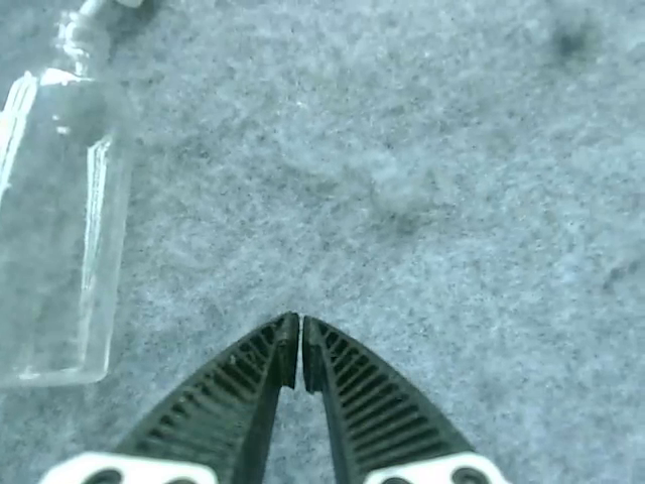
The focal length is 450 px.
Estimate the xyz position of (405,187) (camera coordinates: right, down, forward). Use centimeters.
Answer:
(2.4, -1.8, 15.0)

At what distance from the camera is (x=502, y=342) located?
13.9 centimetres

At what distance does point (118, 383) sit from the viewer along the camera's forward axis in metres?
0.142

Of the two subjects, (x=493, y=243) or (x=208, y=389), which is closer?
(x=208, y=389)

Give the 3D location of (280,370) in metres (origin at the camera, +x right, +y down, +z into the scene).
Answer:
(-0.013, 0.032, 0.114)

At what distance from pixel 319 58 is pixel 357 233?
0.065m

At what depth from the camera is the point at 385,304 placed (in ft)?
0.470

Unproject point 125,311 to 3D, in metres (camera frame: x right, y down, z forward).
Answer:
(-0.067, 0.022, 0.147)

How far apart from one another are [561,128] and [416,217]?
58 millimetres

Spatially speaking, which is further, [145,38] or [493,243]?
[145,38]

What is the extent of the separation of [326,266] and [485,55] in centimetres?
9.2

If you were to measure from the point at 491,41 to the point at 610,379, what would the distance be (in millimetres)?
117

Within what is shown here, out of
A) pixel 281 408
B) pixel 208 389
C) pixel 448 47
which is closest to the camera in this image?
pixel 208 389

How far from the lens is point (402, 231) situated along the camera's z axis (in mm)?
148

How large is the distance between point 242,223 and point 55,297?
6.5cm

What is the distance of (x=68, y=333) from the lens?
146mm

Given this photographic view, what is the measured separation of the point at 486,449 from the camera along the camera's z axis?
0.131 metres

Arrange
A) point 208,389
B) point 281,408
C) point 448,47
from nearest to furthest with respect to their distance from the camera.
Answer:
point 208,389
point 281,408
point 448,47

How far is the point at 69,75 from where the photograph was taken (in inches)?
5.36

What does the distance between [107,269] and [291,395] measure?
0.073 metres

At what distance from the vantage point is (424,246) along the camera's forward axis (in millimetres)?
147

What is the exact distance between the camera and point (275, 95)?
159 millimetres

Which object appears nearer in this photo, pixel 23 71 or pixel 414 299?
pixel 414 299
